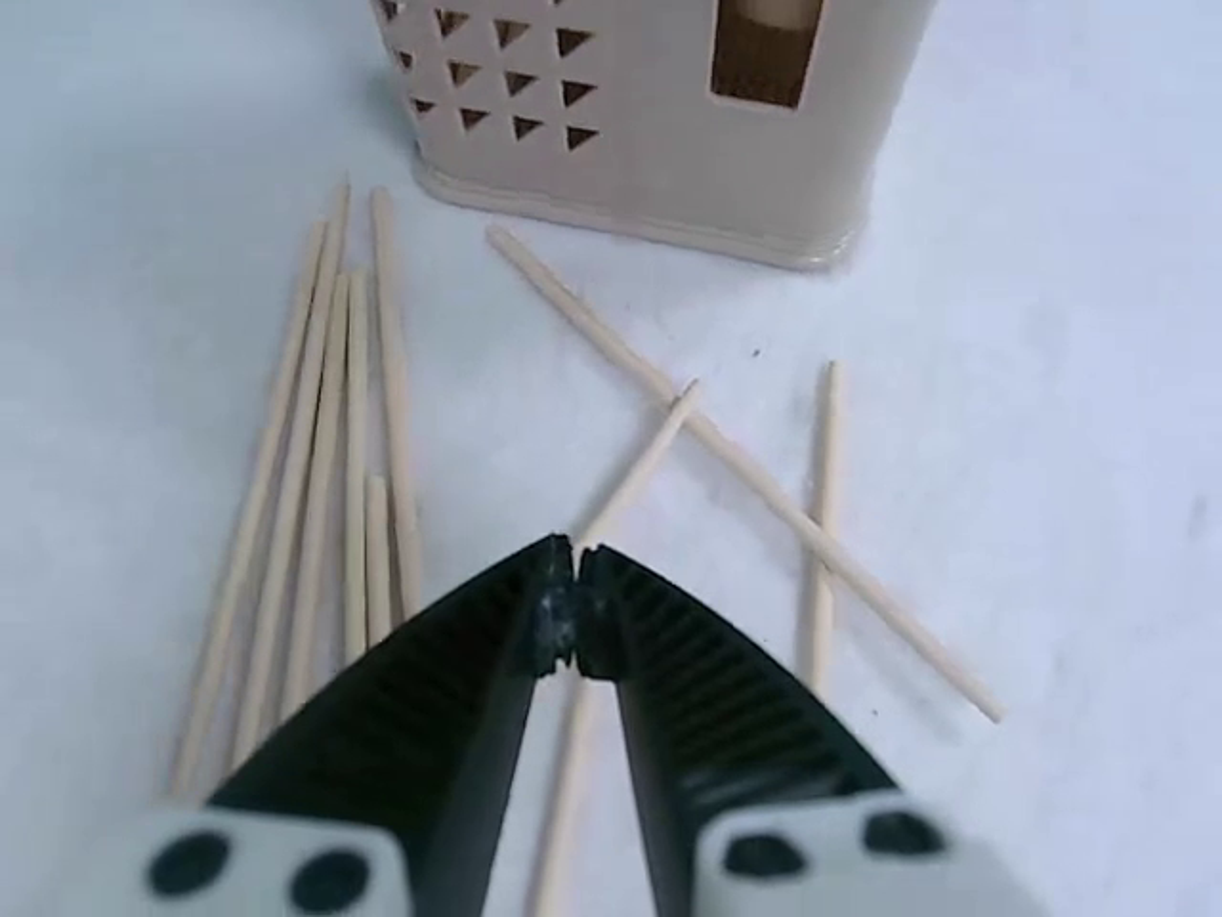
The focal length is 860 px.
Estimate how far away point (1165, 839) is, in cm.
19.4
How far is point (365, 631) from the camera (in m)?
0.225
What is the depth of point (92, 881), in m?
0.070
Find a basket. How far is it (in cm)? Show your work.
Pixel: (631, 117)
Edge pixels: (415, 135), (884, 135)
Size in pixels = 884 - 415 = 469 px
Physical size ~ 13.4 cm
Distance = focal length * physical size / size in pixels = 860 * 13.4 / 469 = 24.6 cm
